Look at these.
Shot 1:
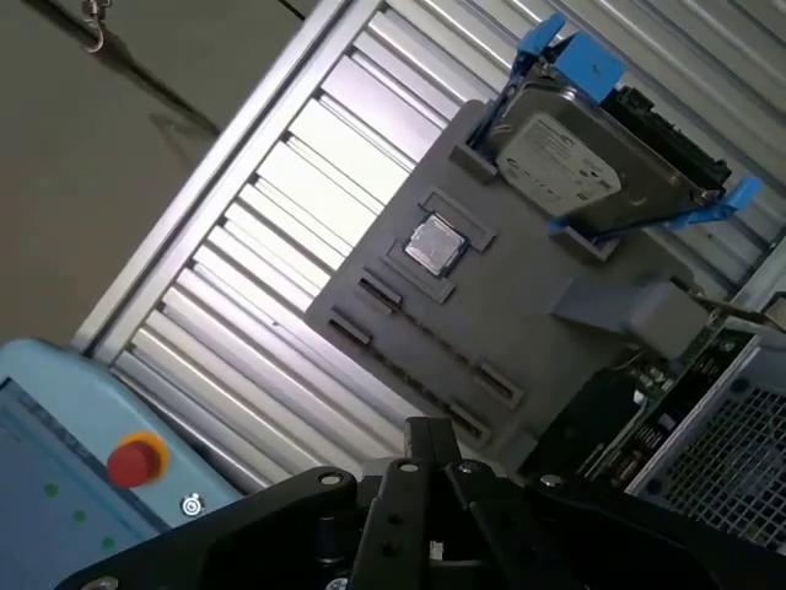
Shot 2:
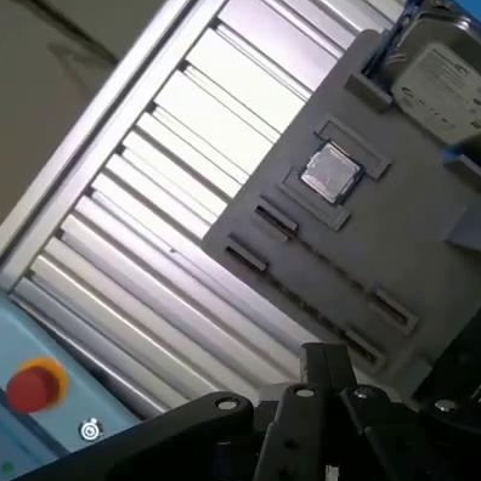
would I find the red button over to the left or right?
left
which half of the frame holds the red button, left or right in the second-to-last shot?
left
